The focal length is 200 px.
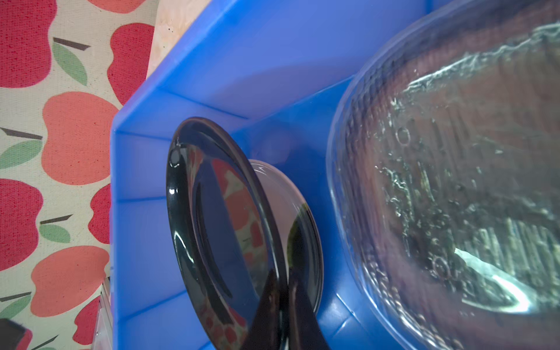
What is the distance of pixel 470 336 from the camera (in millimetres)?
85

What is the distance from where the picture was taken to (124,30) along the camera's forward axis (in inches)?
15.86

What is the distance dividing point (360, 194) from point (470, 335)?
7.1 cm

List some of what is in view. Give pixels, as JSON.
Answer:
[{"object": "clear glass plate", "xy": [454, 181]}, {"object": "glossy black plate", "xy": [218, 227]}]

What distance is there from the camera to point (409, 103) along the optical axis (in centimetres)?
10.0

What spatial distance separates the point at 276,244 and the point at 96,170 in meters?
0.559

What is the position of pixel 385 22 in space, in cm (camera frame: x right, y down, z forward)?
(5.1, -6.8, 9.8)

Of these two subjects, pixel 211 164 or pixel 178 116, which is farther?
pixel 178 116

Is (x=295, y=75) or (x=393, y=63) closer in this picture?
(x=393, y=63)

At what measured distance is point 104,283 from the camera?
0.545 metres

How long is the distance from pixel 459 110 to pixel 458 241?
2.27 inches

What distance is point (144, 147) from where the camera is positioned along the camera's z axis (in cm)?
20.2

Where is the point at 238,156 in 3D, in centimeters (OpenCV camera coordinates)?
(-2.1, -0.5, 9.5)

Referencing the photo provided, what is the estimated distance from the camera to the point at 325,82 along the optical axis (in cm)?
14.7

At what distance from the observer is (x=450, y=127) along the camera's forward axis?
0.312 feet

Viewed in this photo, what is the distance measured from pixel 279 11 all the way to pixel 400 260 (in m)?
0.127

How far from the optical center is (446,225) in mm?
96
